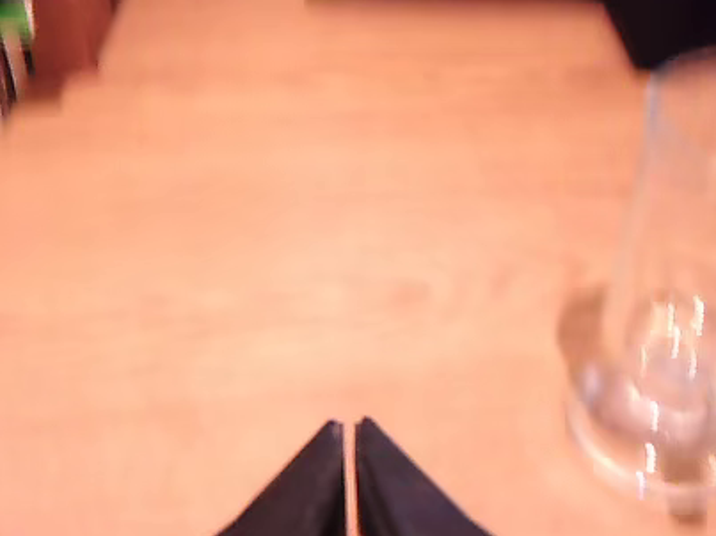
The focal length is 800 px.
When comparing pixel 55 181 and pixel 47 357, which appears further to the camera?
pixel 55 181

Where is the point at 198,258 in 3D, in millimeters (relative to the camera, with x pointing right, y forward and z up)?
(-62, 309, 4)

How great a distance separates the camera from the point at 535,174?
14.18 inches

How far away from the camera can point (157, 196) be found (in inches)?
13.39

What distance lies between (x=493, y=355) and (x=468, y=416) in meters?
0.029

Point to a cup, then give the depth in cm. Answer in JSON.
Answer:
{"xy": [692, 275], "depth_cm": 31.0}

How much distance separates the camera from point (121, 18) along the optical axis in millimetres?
479

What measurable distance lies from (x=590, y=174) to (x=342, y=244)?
0.121 m

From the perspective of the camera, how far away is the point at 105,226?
0.322 metres

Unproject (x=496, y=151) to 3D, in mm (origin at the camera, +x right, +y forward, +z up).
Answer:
(64, 374, 54)

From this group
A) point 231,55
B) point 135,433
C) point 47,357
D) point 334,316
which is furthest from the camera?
point 231,55

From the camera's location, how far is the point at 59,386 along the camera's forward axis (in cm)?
25.7

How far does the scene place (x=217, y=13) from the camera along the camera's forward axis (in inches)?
19.14

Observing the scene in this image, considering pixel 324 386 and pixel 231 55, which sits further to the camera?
pixel 231 55

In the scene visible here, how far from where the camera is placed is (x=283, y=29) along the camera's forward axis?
18.61 inches

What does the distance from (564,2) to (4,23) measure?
32.7 centimetres

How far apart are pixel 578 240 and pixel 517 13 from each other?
0.223 meters

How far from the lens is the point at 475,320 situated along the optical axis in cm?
28.7
